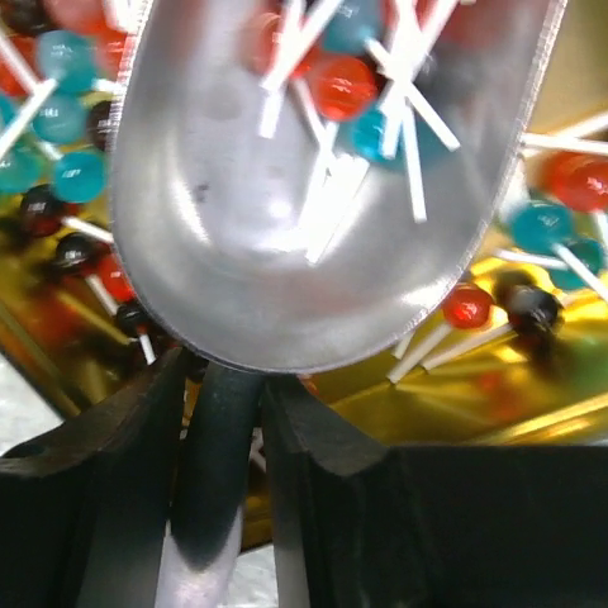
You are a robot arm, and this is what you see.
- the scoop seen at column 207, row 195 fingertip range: 2.1 in
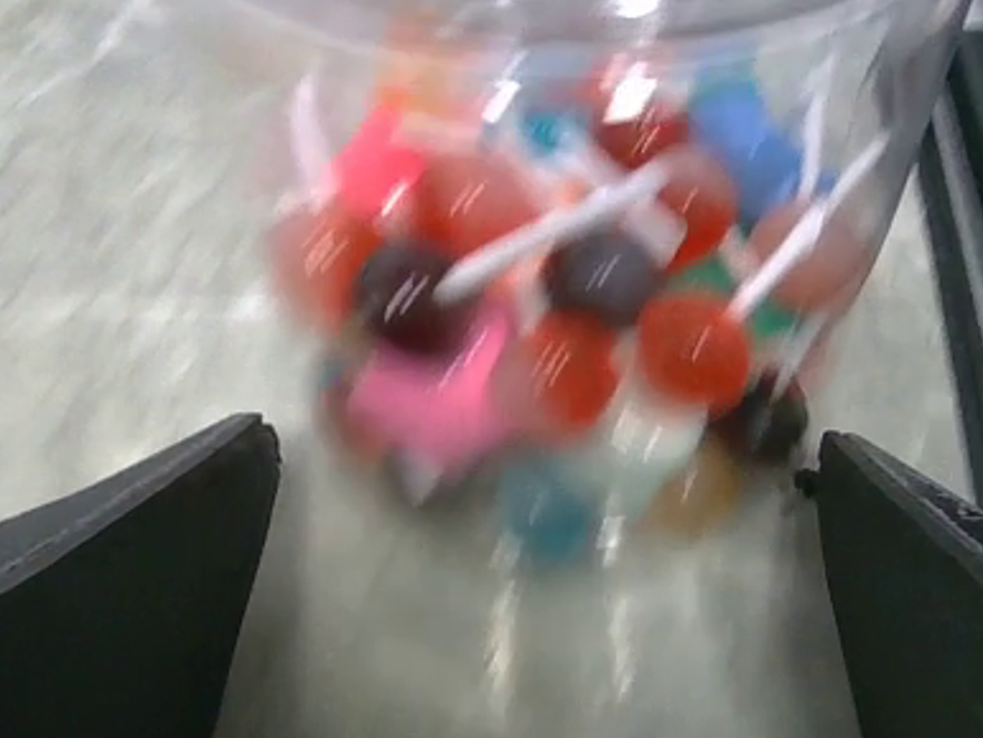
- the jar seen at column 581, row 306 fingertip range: 1.5 in
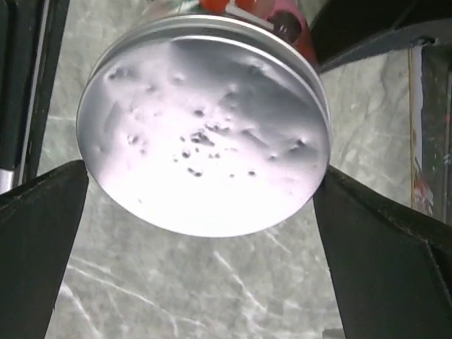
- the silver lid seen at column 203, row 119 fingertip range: 1.4 in
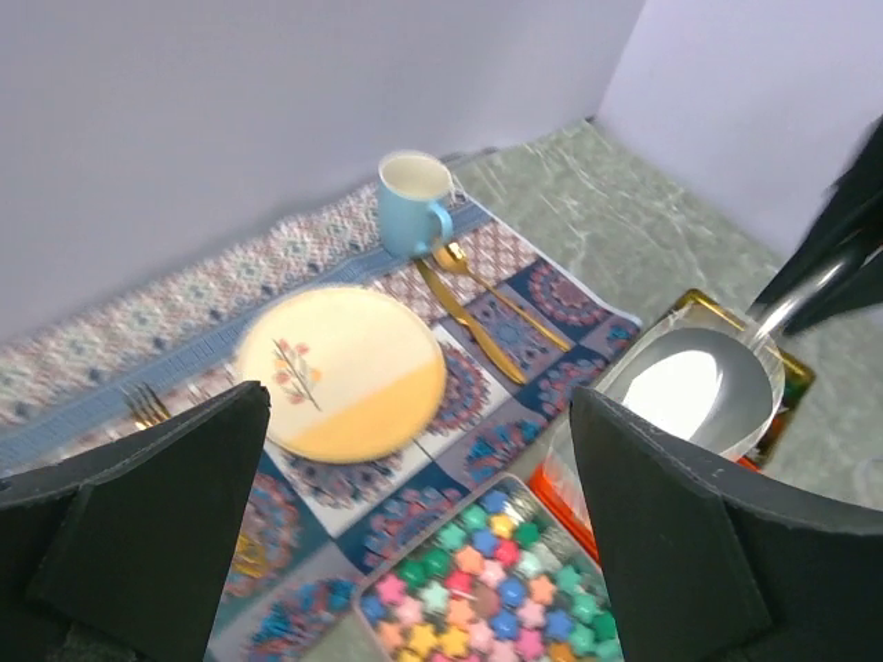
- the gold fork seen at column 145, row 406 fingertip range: 17.3 in
